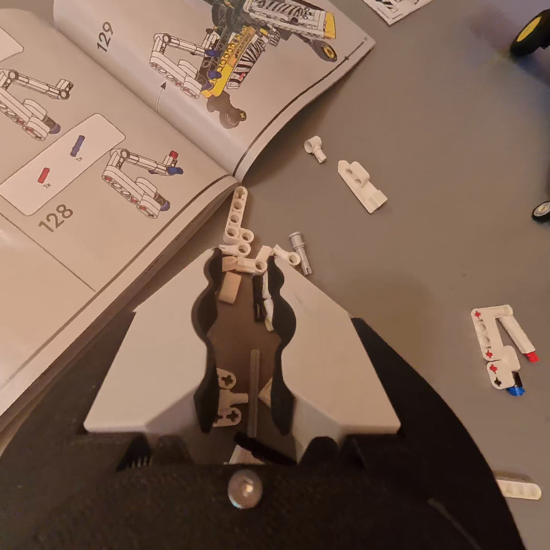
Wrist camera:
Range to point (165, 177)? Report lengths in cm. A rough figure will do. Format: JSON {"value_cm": 13}
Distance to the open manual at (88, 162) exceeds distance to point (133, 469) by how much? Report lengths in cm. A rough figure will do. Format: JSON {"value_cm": 7}
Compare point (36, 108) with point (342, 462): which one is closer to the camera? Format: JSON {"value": "point (342, 462)"}
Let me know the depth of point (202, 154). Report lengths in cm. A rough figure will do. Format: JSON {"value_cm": 15}
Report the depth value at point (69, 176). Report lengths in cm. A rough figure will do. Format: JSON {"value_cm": 12}
